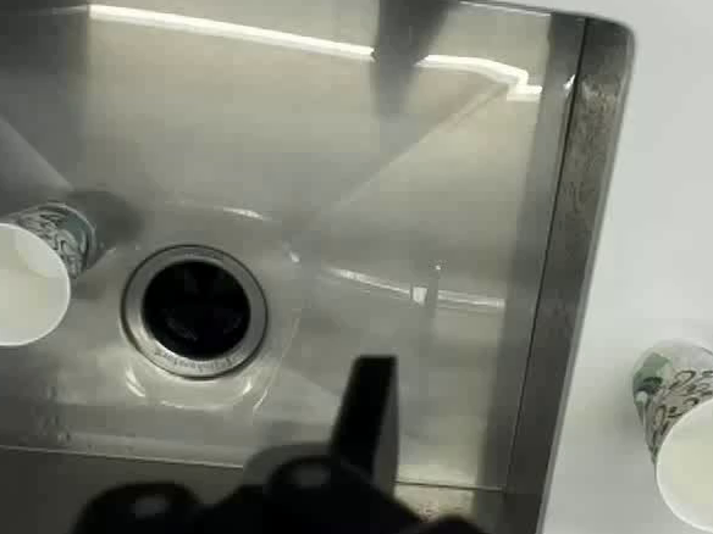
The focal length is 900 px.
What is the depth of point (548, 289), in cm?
70.1
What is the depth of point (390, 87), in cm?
68.3
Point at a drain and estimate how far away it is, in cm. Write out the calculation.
Position in the image: (194, 309)
Edges: (127, 286), (262, 337)
Apparent span = sqrt((262 - 127)**2 + (337 - 286)**2) = 144 px
Real span ~ 11.4 cm
Distance = focal length * real span / apparent span = 900 * 11.4 / 144 = 71.2 cm
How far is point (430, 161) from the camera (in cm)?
70.4
